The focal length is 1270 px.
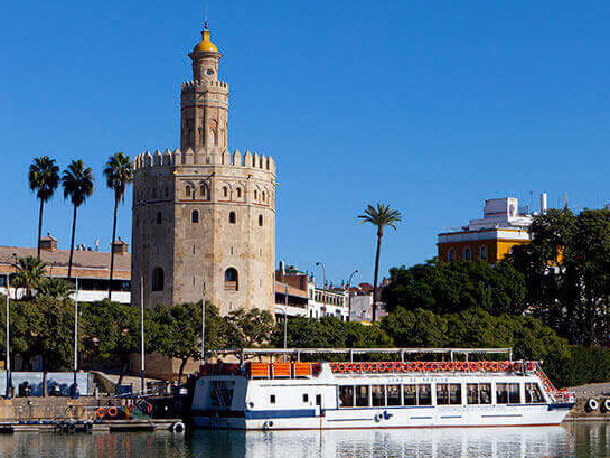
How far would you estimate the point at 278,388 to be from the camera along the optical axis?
6534 centimetres

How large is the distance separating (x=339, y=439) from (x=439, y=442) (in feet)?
16.2

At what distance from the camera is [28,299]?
80.4 m

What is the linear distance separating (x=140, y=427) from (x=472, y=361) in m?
22.3

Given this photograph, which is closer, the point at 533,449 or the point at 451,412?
the point at 533,449

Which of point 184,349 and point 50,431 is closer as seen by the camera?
point 50,431

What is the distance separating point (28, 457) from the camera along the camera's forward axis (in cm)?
5024

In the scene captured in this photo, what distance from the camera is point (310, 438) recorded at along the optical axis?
202ft

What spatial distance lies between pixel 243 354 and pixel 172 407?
5.17 metres

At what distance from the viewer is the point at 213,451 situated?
53945 mm

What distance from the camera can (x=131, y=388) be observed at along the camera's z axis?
7794 centimetres

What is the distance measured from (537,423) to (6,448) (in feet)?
97.9

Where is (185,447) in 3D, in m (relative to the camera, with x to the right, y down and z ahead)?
(-5.30, 9.66, 56.10)

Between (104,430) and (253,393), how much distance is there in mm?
7734

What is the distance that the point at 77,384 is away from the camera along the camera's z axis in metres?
76.5

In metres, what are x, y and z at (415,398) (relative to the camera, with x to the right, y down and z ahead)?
(5.99, 9.14, 68.04)

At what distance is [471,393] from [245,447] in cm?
1754

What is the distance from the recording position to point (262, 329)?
80025 millimetres

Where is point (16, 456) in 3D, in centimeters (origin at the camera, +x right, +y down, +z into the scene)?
(-1147, 904, 5068)

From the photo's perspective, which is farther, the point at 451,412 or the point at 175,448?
the point at 451,412

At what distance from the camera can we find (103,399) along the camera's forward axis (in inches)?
2685
